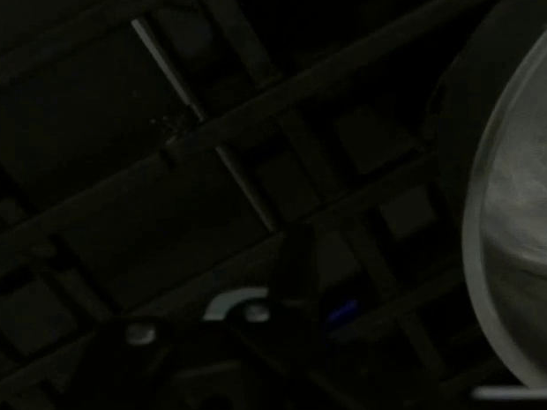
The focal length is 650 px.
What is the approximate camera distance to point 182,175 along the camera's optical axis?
27.1cm

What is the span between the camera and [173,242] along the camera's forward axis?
0.28 m

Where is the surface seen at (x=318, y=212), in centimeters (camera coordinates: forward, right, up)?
(25.6, 1.8, -0.3)

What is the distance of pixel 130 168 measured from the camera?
0.786 ft

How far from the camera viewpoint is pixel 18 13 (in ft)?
0.83

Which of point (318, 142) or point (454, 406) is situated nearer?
point (454, 406)

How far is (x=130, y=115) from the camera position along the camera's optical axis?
0.876 feet

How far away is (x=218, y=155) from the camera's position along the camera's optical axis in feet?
0.88

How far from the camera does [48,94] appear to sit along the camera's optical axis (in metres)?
0.26

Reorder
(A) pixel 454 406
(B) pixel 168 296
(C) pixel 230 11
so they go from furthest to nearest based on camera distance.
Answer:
(B) pixel 168 296 → (C) pixel 230 11 → (A) pixel 454 406

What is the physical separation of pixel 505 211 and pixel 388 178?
0.05 meters

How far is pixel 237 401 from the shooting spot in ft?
0.39

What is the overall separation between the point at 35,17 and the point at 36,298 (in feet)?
0.38

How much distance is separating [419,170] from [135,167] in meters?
0.10

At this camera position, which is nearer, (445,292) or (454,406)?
(454,406)

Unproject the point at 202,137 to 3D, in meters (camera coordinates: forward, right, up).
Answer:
(0.234, -0.024, 0.024)

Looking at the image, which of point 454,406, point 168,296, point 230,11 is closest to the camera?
point 454,406

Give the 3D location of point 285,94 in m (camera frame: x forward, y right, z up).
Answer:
(0.228, 0.004, 0.039)

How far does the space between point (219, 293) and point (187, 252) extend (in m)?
0.03

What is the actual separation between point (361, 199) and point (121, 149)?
0.10 m

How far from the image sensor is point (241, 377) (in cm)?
11.7

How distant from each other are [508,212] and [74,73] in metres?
0.18

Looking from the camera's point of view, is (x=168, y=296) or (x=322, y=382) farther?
(x=168, y=296)
